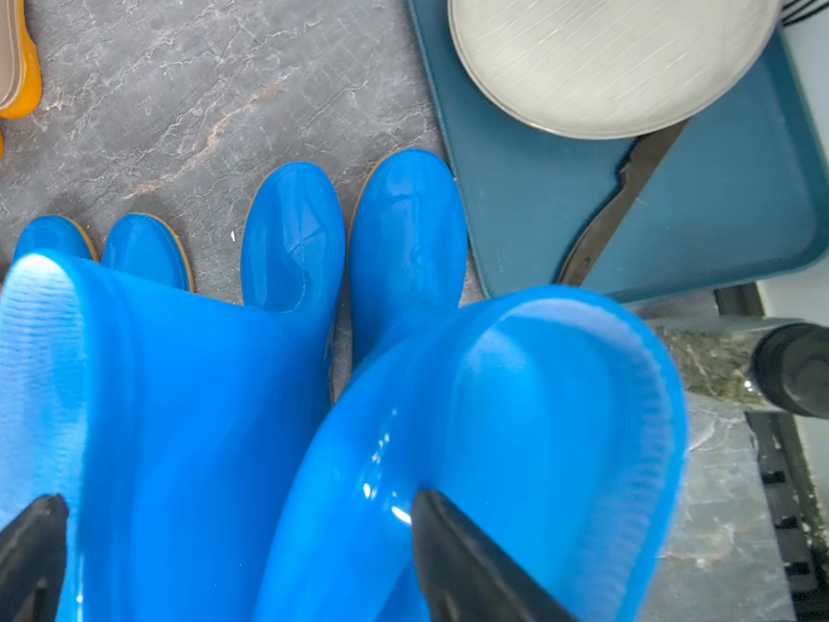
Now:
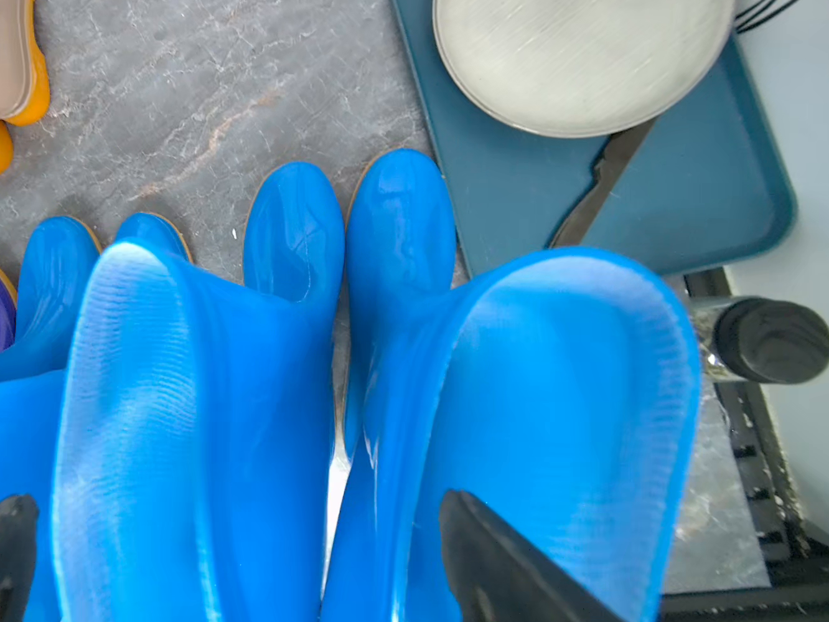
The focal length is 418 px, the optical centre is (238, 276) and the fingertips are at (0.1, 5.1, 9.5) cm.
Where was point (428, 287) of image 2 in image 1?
[435, 301]
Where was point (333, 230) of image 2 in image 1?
[334, 235]
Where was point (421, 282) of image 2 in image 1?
[427, 294]
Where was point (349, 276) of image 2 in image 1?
[351, 284]
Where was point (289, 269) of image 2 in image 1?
[284, 276]
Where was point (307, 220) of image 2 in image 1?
[306, 224]
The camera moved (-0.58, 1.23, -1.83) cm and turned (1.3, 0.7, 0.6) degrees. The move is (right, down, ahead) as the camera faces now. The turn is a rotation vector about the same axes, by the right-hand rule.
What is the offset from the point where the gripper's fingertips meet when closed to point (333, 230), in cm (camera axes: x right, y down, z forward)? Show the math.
Same point in image 1: (334, 235)
Lens distortion: small
Corrected for the turn = (334, 235) rotated by (-1.3, -0.7, -0.6) degrees = (328, 244)
Disparity in y = 244 - 230 = 14 px
Pixels from centre = 244 - 276 = -32 px
Depth = (focal length × move down - pixels from centre × move ahead) / disparity = (418 × 1.23 - (-32) × (-1.83)) / 14 = (514.14 - 58.56) / 14 = 455.58 / 14 = 32.5 cm
Right of the camera ≈ 7.4 cm
Down from the camera ≈ -3.3 cm
Offset = (right, down, depth) - fingertips = (7.4, -3.3, 32.5) - (0.1, 5.1, 9.5) = (7.3, -8.4, 23.0) cm
Is that point where the fingertips would close? no
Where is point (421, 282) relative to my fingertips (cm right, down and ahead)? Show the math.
Same point in image 1: (427, 294)
Lens distortion: small
Corrected for the turn = (427, 294) rotated by (-1.3, -0.7, -0.6) degrees = (421, 301)
Disparity in y = 301 - 282 = 19 px
Pixels from centre = 301 - 276 = 25 px
Depth = (focal length × move down - pixels from centre × move ahead) / disparity = (418 × 1.23 - 25 × (-1.83)) / 19 = (514.14 - (-45.75)) / 19 = 559.89 / 19 = 29.5 cm
Right of the camera = (x - centre x) × depth / focal length = (421 - 238) × 29.5 / 418 = 12.9 cm
Down from the camera = (y - centre y) × depth / focal length = (282 - 276) × 29.5 / 418 = 0.4 cm
Offset = (right, down, depth) - fingertips = (12.9, 0.4, 29.5) - (0.1, 5.1, 9.5) = (12.8, -4.7, 20.0) cm
Is that point where the fingertips would close? no
